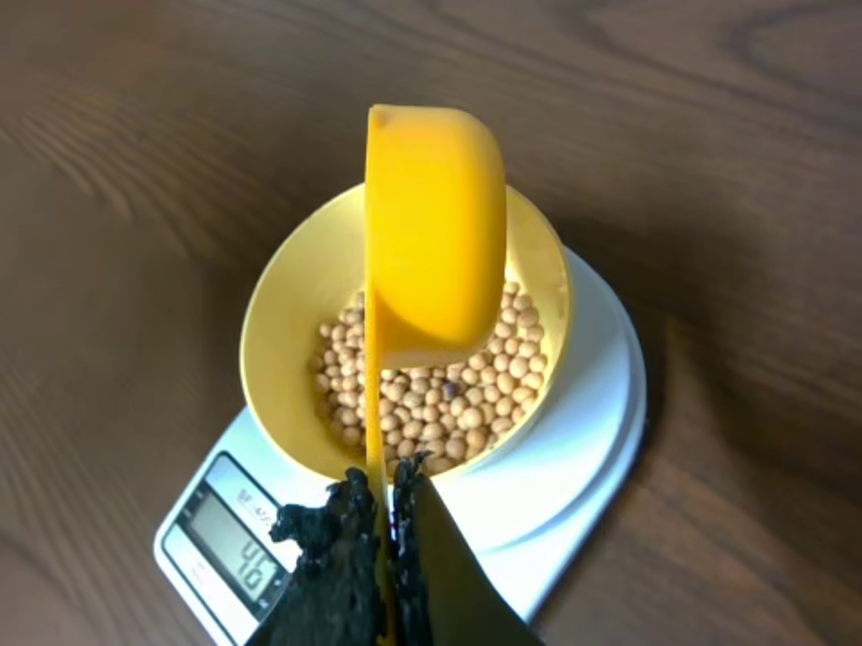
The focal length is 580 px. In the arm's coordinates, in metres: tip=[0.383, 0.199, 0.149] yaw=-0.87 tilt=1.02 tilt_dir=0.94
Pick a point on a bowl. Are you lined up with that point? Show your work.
Bowl: at (309, 284)
Where the gripper would land, going straight down: (500, 608)
Offset right in the image ≈ -0.058 m
Offset up in the image ≈ 0.118 m
Image right, in the arm's axes = (cos(yaw), sin(yaw)) = (cos(-0.87), sin(-0.87)) = (0.645, -0.764)
Image up, in the arm's axes = (-sin(yaw), cos(yaw)) = (0.764, 0.645)
Move = offset right × image right + offset up × image up = -0.058 × (0.645, -0.764) + 0.118 × (0.764, 0.645) = (0.053, 0.120) m
Goal = tip + move = (0.383, 0.199) + (0.053, 0.120) = (0.436, 0.319) m
Length of the move = √(0.053² + 0.120²) = 0.131 m
Lined up (within 0.02 m)? 0.131 ≥ 0.02, so no
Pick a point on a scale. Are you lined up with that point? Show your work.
Scale: at (525, 503)
Where the gripper would land, going straight down: (500, 608)
Offset right in the image ≈ 0.014 m
Offset up in the image ≈ 0.031 m
Image right, in the arm's axes = (cos(yaw), sin(yaw)) = (cos(-0.87), sin(-0.87)) = (0.645, -0.764)
Image up, in the arm's axes = (-sin(yaw), cos(yaw)) = (0.764, 0.645)
Move = offset right × image right + offset up × image up = 0.014 × (0.645, -0.764) + 0.031 × (0.764, 0.645) = (0.033, 0.009) m
Goal = tip + move = (0.383, 0.199) + (0.033, 0.009) = (0.416, 0.208) m
Length of the move = √(0.033² + 0.009²) = 0.034 m
Lined up (within 0.02 m)? 0.034 ≥ 0.02, so no
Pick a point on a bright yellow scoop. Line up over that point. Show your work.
Bright yellow scoop: at (437, 205)
Where the gripper would land, going straight down: (500, 608)
Offset right in the image ≈ 0.017 m (measured in the arm's xy plane; from this camera angle, the point appears left of the landing spot)
Offset up in the image ≈ 0.060 m
Image right, in the arm's axes = (cos(yaw), sin(yaw)) = (cos(-0.87), sin(-0.87)) = (0.645, -0.764)
Image up, in the arm's axes = (-sin(yaw), cos(yaw)) = (0.764, 0.645)
Move = offset right × image right + offset up × image up = 0.017 × (0.645, -0.764) + 0.060 × (0.764, 0.645) = (0.057, 0.026) m
Goal = tip + move = (0.383, 0.199) + (0.057, 0.026) = (0.440, 0.225) m
Length of the move = √(0.057² + 0.026²) = 0.063 m
Lined up before the move (within 0.02 m)? 0.063 ≥ 0.02, so no
